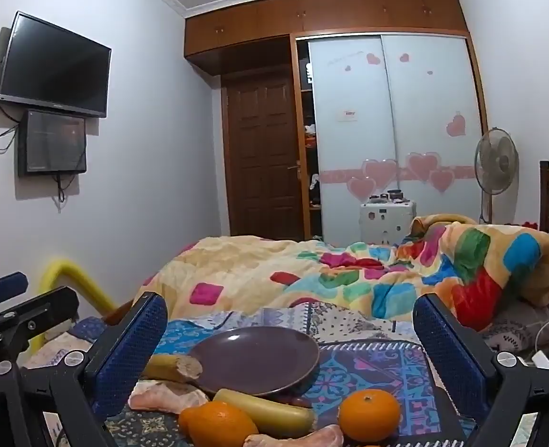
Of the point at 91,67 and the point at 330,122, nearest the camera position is the point at 91,67.
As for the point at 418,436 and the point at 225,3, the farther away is the point at 225,3.
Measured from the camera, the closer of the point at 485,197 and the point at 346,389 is the point at 346,389.
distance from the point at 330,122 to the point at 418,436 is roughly 2.22 m
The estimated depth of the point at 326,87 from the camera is 2.13 m.
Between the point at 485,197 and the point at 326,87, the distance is 1.48 m.
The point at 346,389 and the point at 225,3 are 2.91 m apart.
